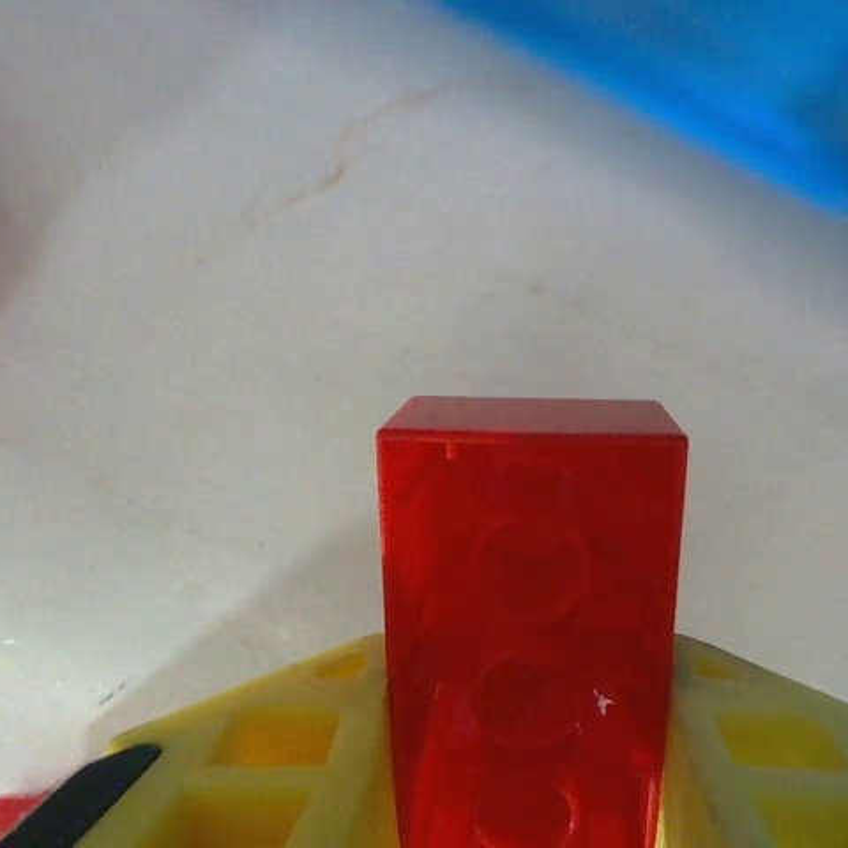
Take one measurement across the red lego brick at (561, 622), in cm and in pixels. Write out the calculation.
Physical span ~ 2.9 cm
Opposite edges: (386, 622), (673, 622)
Apparent span = 673 - 386 = 287 px
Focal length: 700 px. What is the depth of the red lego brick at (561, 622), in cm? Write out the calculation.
Depth = focal length * physical span / apparent span = 700 * 2.9 / 287 = 7.1 cm
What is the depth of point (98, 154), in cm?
13.2
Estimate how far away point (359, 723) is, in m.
0.069
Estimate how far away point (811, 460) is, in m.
0.137
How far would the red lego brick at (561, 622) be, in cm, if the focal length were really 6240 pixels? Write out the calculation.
Depth = focal length * physical span / apparent span = 6240 * 2.9 / 287 = 63.1 cm
